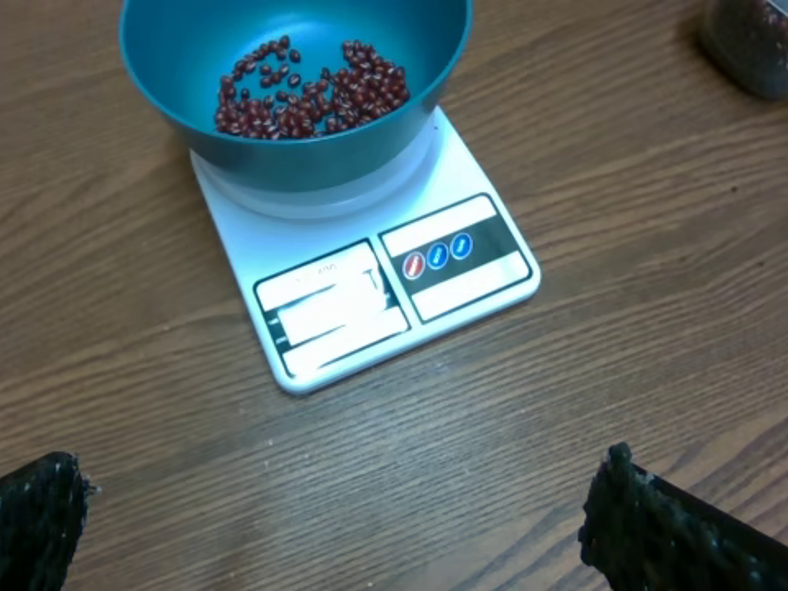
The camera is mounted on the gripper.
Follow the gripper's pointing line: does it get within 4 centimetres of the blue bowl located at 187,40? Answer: No
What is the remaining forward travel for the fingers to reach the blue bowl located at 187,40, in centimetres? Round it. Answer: Around 25 centimetres to go.
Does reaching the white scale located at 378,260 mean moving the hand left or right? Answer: Easy: right.
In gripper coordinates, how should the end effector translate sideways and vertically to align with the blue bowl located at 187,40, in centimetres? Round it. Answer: In gripper coordinates, pointing the fingers straight at the blue bowl located at 187,40 calls for a shift of 9 centimetres left and 7 centimetres up.
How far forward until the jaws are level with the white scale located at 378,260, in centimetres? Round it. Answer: Roughly 20 centimetres ahead of the tips.
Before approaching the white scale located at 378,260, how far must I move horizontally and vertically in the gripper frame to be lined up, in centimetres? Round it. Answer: The gripper should go 2 centimetres right and 4 centimetres down.
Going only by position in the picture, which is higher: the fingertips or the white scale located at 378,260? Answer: The white scale located at 378,260 is higher in the picture.
